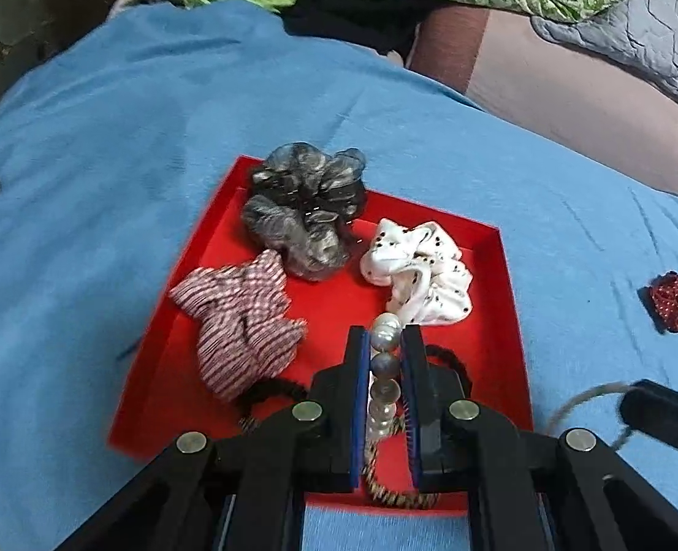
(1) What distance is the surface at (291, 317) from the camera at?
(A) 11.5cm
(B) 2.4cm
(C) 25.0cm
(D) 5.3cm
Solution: (C) 25.0cm
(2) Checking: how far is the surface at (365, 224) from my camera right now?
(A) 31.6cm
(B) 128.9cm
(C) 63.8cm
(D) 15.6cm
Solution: (A) 31.6cm
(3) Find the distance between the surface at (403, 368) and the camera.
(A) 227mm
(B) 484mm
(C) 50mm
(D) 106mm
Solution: (D) 106mm
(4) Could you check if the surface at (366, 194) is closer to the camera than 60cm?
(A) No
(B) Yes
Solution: (B) Yes
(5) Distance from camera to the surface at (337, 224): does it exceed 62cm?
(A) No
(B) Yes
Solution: (A) No
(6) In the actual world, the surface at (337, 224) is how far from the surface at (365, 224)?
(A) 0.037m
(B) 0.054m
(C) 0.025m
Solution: (B) 0.054m
